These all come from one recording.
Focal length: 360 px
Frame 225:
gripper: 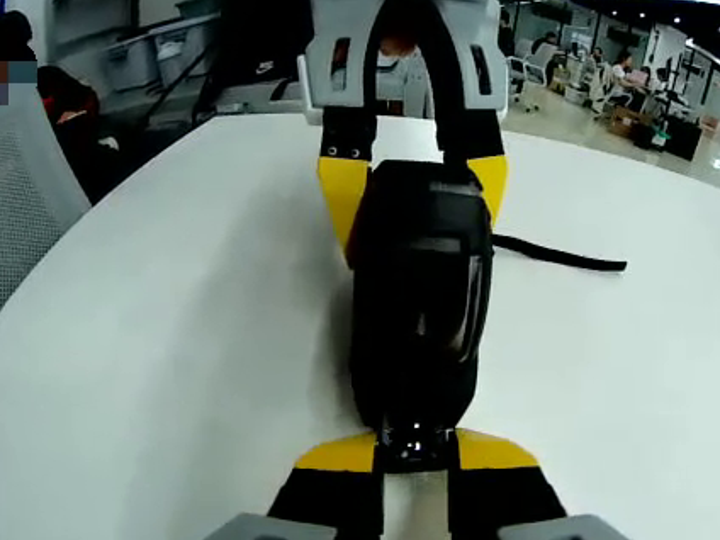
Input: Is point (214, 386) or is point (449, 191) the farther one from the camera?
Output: It would be point (214, 386).
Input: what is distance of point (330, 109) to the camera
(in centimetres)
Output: Around 13.8 cm.
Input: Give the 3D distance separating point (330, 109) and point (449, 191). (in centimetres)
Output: Roughly 6.3 cm.
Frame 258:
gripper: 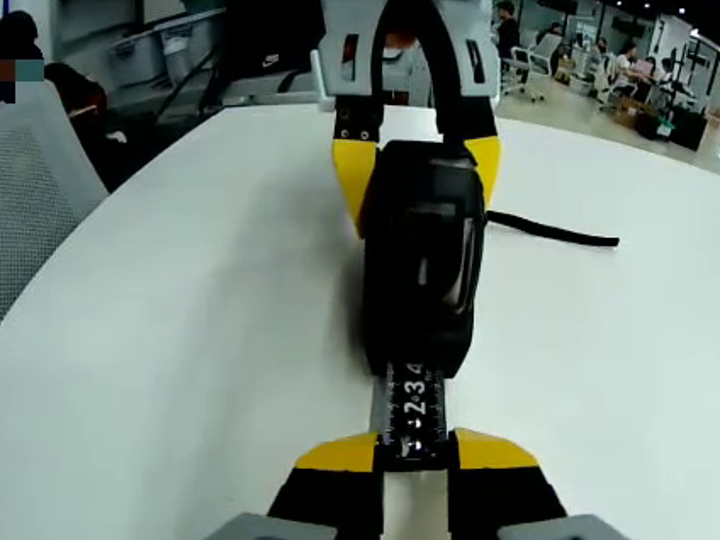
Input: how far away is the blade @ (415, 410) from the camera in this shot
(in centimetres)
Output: About 12.9 cm from the camera.
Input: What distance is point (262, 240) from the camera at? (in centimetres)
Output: Roughly 23.8 cm from the viewpoint.
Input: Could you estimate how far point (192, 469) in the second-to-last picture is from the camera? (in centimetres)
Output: I'd estimate 11.9 cm.
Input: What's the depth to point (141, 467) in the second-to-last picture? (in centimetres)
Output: It's about 11.6 cm away.
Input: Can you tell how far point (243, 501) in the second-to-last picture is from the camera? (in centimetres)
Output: 11.1 cm or so.
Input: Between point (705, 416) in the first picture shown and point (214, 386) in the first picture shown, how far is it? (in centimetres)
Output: Straight line: 25.8 cm.
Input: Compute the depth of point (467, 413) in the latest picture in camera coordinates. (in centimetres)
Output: 14.2 cm or so.
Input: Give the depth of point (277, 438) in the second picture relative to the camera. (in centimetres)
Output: Somewhere near 13.6 cm.
